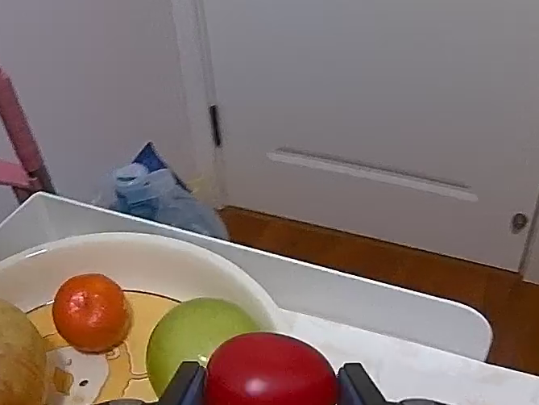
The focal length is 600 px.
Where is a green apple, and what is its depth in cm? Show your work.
Location: (193, 330)
Edge pixels: (147, 364), (235, 305)
Apparent span = sqrt((235 - 147)^2 + (364 - 305)^2) = 106 px
Physical span: about 4.5 cm
Distance from the camera = focal length * physical span / apparent span = 600 * 4.5 / 106 = 25.5 cm
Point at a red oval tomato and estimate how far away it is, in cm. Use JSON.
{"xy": [269, 388], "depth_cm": 12.9}
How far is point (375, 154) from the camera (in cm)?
129.0
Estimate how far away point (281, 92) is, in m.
1.283
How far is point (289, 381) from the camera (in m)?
0.130
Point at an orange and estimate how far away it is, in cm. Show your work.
Location: (90, 308)
Edge pixels: (51, 313), (131, 313)
Apparent span = 131 - 51 = 80 px
Physical span: about 4.0 cm
Distance from the camera = focal length * physical span / apparent span = 600 * 4.0 / 80 = 30.0 cm
